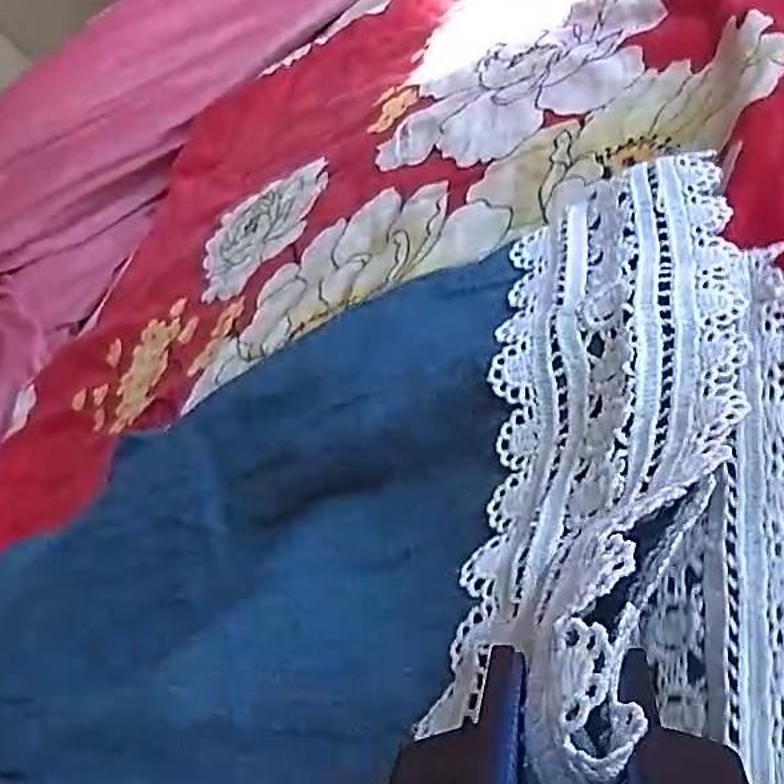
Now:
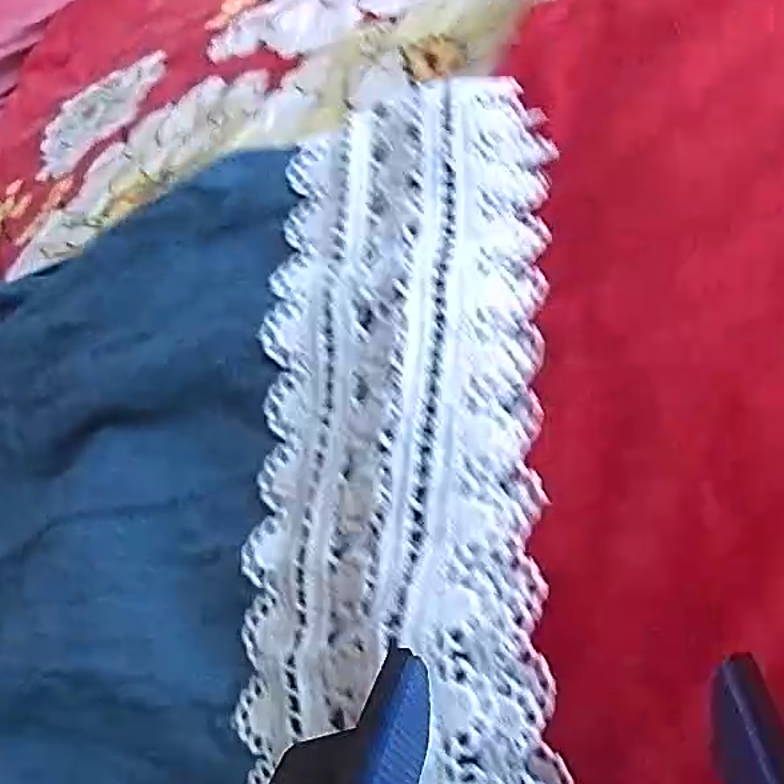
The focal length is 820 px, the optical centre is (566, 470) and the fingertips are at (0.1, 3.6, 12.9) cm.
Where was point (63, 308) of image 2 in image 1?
[251, 425]
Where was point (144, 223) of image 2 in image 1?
[336, 332]
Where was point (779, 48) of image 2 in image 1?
out of view
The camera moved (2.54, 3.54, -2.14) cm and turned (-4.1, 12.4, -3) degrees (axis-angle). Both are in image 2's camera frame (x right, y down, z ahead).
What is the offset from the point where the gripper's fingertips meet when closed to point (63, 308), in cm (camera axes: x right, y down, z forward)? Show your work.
In image 1: (251, 425)
Lens distortion: too large to triangulate
Depth by eye: about 23.7 cm
Right of the camera: about -17.1 cm
Down from the camera: about -5.5 cm
Offset = (right, down, depth) - fingertips = (-17.1, -5.5, 23.7) - (0.1, 3.6, 12.9) = (-17.2, -9.1, 10.8) cm
Between the fingers? no
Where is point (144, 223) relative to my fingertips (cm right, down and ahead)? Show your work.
In image 1: (336, 332)
Lens distortion: too large to triangulate
Depth by eye: about 23.4 cm
Right of the camera: about -13.8 cm
Down from the camera: about -8.1 cm
Offset = (right, down, depth) - fingertips = (-13.8, -8.1, 23.4) - (0.1, 3.6, 12.9) = (-13.9, -11.7, 10.5) cm
Between the fingers? no
